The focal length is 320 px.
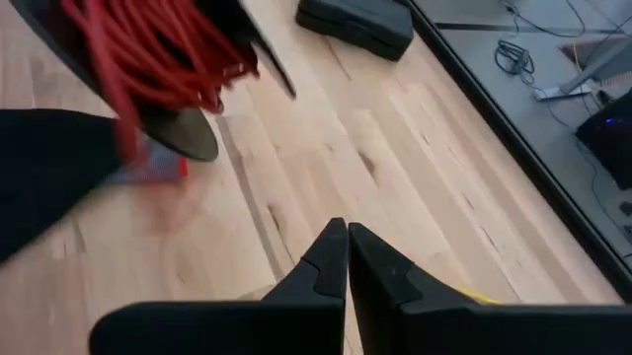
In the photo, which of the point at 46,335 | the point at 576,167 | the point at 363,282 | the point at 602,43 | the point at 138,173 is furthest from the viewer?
the point at 602,43

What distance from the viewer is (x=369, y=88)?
0.40m

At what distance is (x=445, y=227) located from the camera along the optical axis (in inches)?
12.88

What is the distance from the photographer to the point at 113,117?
0.831ft

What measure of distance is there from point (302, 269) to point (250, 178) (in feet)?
0.73

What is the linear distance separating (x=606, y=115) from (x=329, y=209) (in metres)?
2.55

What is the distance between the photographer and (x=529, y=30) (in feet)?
9.11

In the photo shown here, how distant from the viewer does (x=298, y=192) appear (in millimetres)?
293

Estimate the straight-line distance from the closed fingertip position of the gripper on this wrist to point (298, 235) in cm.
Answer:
16.7

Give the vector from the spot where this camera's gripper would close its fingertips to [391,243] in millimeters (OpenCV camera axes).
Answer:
(58, 41, 187)

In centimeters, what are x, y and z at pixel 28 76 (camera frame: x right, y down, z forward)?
(-24.5, -8.7, 26.7)

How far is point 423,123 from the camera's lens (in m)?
0.40

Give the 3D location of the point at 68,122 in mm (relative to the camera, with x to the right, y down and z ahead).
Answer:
(-189, -43, 239)

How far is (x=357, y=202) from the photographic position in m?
0.31

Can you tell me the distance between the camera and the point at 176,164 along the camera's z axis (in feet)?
0.82

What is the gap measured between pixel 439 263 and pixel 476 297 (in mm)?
44

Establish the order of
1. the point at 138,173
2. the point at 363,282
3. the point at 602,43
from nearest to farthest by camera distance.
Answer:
the point at 363,282 → the point at 138,173 → the point at 602,43

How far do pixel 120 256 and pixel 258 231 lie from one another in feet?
0.32

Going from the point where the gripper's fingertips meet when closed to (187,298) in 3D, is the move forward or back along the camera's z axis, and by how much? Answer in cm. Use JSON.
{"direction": "forward", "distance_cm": 11.2}

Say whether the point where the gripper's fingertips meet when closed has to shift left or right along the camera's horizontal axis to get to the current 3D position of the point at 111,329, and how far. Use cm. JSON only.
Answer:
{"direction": "left", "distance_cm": 3.3}

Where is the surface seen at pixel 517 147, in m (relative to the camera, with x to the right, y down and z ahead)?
(0.265, -0.043, 0.421)

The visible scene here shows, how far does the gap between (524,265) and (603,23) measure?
4195mm

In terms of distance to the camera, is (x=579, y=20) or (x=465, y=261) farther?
(x=579, y=20)

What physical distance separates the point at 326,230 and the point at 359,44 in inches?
15.55

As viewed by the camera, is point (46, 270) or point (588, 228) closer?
point (46, 270)

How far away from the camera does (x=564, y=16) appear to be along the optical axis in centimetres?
319.1

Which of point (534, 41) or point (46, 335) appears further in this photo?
point (534, 41)
